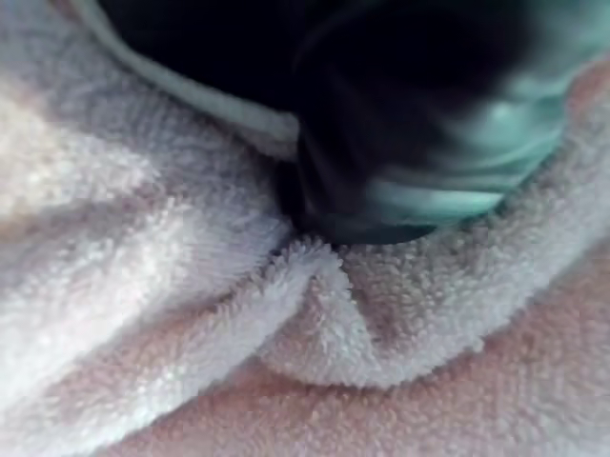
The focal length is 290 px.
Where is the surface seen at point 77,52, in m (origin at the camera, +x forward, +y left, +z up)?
(0.073, 0.060, 0.048)

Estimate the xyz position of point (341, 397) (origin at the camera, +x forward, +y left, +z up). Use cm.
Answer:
(7.7, -0.8, -4.3)

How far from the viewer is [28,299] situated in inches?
2.70

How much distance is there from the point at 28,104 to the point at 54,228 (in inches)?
1.26

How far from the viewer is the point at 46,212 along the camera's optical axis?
0.072 meters

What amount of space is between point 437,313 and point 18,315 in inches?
3.91

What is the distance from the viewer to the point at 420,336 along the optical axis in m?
0.070

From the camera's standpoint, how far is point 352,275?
74 millimetres

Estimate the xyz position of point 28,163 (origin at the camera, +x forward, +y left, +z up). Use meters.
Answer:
(0.071, 0.071, 0.019)

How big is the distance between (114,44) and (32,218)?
1.93 inches

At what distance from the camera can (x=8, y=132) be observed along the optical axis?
70 millimetres

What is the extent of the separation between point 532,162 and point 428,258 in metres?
0.030

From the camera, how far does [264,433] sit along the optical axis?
7.5 cm

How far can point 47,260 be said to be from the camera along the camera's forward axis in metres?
0.070

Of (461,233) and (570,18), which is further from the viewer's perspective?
(461,233)

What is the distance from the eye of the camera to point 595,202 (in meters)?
0.064

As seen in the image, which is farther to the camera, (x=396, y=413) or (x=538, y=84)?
(x=396, y=413)

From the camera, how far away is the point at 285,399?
3.14 inches

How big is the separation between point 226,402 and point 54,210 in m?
0.067

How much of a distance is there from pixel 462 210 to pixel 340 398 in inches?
2.25
